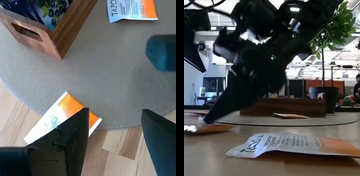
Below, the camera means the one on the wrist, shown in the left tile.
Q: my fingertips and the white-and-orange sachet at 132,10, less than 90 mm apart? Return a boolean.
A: false
